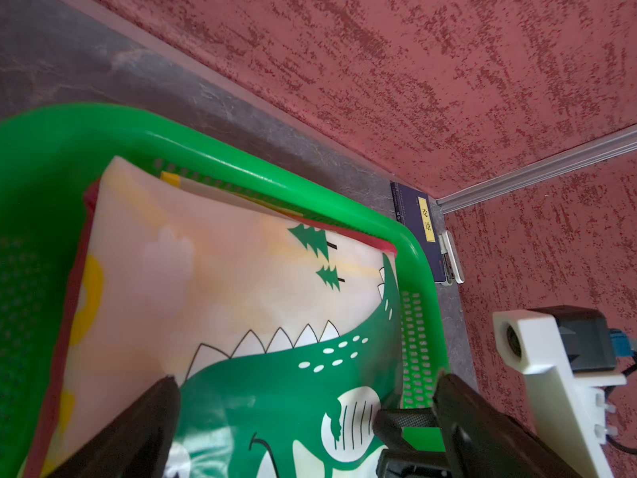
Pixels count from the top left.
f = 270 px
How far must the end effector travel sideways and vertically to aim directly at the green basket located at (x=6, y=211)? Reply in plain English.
Approximately 125 mm left and 47 mm up.

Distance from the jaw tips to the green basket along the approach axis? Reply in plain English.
It's 41 mm.

